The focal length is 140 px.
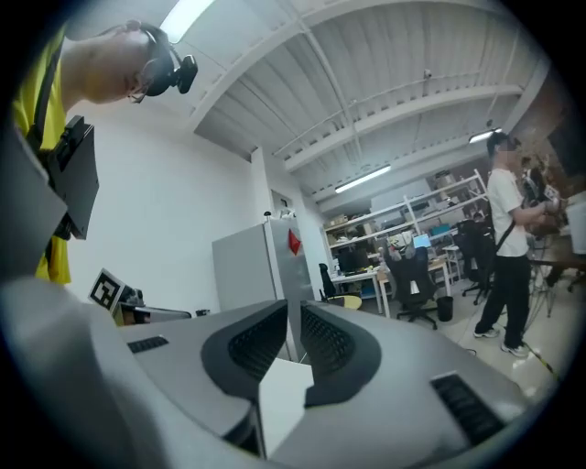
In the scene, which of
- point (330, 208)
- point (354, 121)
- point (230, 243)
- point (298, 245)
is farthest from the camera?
point (330, 208)

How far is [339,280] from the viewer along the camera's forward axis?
7.850 feet

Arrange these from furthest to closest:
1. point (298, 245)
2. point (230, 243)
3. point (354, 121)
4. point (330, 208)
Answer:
point (330, 208), point (354, 121), point (298, 245), point (230, 243)

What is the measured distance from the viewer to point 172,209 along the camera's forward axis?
0.845m

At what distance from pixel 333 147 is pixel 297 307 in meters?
2.071

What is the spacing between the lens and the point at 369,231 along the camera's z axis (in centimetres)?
292.5

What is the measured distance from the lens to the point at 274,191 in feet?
5.495

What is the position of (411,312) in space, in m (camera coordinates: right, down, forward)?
(1.728, 1.170, 1.492)

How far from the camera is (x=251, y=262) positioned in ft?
2.555

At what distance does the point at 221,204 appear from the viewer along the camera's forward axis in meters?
1.247

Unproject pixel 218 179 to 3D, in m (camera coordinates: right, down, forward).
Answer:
(-0.791, -0.568, 1.293)

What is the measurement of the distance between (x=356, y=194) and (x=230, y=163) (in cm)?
300.9

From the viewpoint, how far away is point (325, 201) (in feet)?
12.380

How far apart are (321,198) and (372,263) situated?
2038mm

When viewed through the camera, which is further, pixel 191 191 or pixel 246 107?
pixel 246 107

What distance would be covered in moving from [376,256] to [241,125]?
3.395 meters

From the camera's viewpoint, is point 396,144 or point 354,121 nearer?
point 354,121

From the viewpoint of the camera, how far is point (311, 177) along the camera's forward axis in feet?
9.401

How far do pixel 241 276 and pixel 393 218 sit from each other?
3.603 meters

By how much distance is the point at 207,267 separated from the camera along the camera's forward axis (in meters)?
0.964

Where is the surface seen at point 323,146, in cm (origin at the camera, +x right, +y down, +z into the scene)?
(44.2, -128.8, 182.5)

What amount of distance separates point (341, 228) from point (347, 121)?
231.3cm

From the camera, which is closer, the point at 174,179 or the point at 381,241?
the point at 174,179
